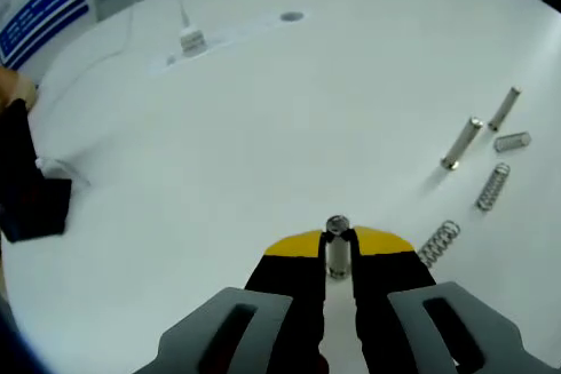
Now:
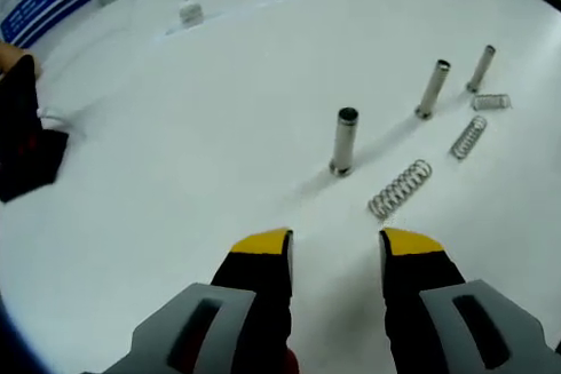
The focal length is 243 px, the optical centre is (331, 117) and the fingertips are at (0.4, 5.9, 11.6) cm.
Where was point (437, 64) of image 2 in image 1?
[470, 120]
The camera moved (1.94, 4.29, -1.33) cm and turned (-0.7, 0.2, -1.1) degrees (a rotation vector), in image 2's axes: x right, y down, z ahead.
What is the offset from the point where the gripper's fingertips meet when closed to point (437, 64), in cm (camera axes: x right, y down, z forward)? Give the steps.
In image 1: (470, 120)
Lens distortion: too large to triangulate
Estimated depth ≈ 17.1 cm
Right of the camera ≈ 8.2 cm
Down from the camera ≈ -4.1 cm
Offset = (right, down, depth) − fingertips = (8.2, -4.1, 17.1) − (0.4, 5.9, 11.6) = (7.8, -10.0, 5.5) cm
Would closing now pinch that exact spot? no
